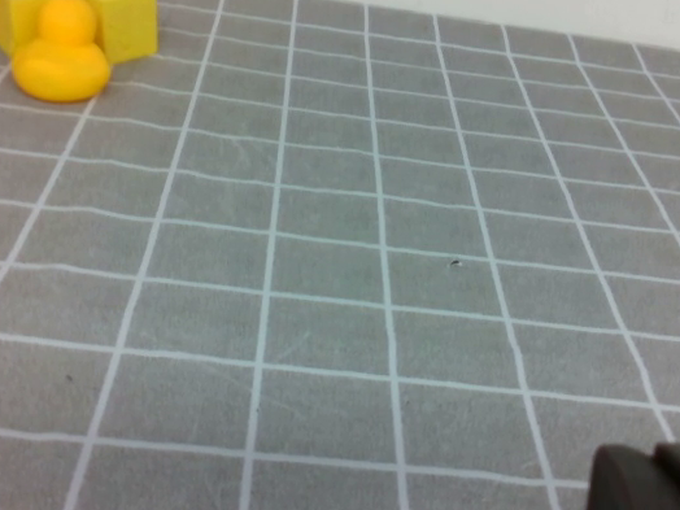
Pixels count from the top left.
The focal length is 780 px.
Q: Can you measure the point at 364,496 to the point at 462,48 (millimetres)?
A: 377 mm.
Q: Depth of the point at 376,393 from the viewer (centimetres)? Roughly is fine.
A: 28 cm.
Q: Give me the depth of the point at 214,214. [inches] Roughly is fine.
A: 14 in.
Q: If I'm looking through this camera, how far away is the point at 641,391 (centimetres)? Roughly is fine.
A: 30 cm.
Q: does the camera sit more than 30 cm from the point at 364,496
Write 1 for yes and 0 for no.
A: 0
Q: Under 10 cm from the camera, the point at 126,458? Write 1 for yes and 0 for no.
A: 0
